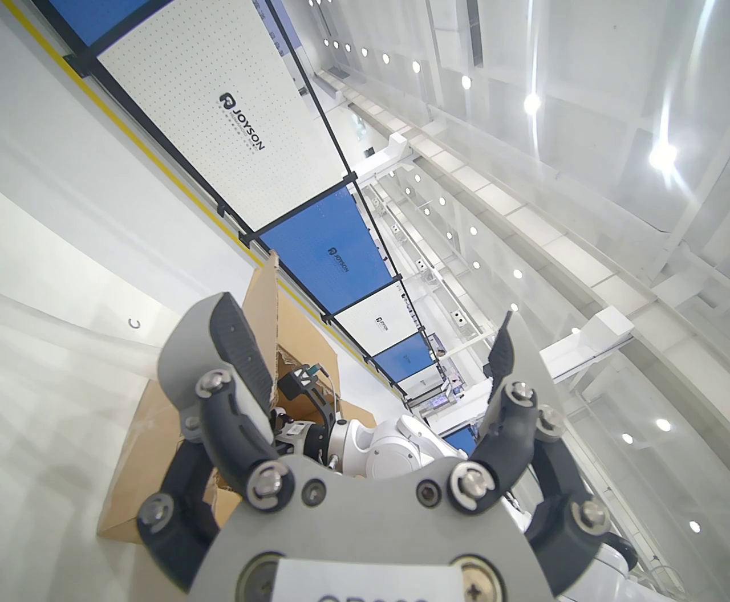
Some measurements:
Pick the nearer of the surface at <540, 175> and the surface at <355, 120>. Format: JSON Answer: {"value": "surface at <540, 175>"}
Quick sanity check: the surface at <576, 195> more than 3m out from the camera? Format: JSON Answer: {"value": true}
Next: the surface at <558, 82> or the surface at <102, 564>, which is closer to the camera? Format: JSON Answer: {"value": "surface at <102, 564>"}
What depth does the camera see the surface at <393, 352> at (m)? Format: JSON Answer: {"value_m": 4.51}
Work out how far the surface at <548, 244> is from the camera's viewpoint. (in m) Format: JSON Answer: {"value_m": 5.56}
Between the surface at <102, 564> and the surface at <393, 352>, how far is it (m)? Format: JSON Answer: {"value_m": 4.37}
